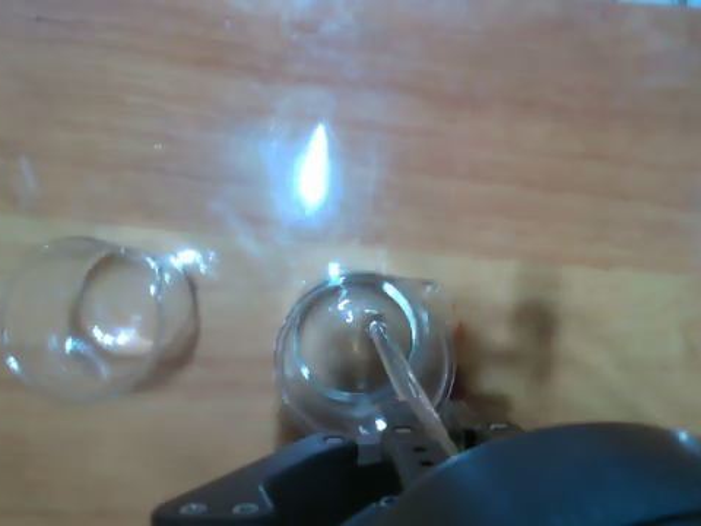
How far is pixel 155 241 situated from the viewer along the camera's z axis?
1.356ft

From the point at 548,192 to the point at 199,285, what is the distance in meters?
0.229

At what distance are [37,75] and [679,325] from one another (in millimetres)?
434

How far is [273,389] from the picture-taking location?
420 mm

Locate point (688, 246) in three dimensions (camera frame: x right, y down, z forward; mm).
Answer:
(213, -11, 432)

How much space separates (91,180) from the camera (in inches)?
16.13

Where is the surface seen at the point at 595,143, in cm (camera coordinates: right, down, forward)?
(15.3, -7.5, 42.6)

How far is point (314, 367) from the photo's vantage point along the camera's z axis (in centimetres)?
40.4

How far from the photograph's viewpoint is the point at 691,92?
1.403ft

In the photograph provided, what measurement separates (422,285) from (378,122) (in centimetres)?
10.7

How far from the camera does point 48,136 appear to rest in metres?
0.407

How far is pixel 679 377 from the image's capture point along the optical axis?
0.435m

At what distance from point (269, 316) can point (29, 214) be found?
0.164 m

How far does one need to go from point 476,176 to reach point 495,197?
18 millimetres

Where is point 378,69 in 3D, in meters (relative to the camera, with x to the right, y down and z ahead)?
(0.018, -0.121, 0.417)

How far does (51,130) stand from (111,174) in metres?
0.046

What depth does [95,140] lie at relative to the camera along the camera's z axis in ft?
1.341

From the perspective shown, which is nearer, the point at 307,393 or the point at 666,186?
the point at 307,393

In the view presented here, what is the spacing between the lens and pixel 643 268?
1.413 ft
